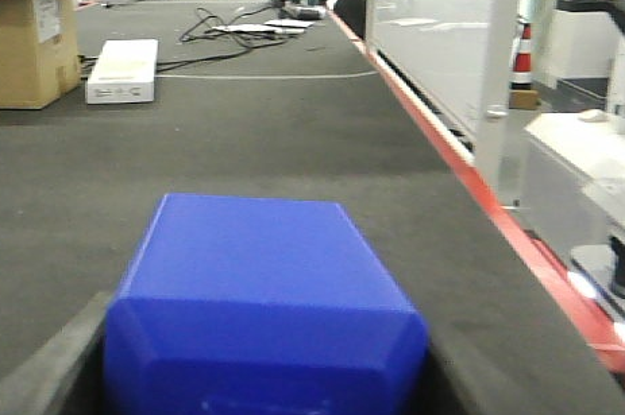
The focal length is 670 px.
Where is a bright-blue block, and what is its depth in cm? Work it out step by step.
Pixel: (258, 315)
Opposite edges: (105, 336), (424, 349)
Span in the image = √((424 − 105)² + (349 − 336)²) = 319 px
Physical span ≈ 4.6 cm
Depth = focal length × physical span ÷ span in the image = 670 × 4.6 ÷ 319 = 9.7 cm
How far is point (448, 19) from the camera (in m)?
1.229
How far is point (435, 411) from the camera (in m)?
0.093
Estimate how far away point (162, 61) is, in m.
1.887
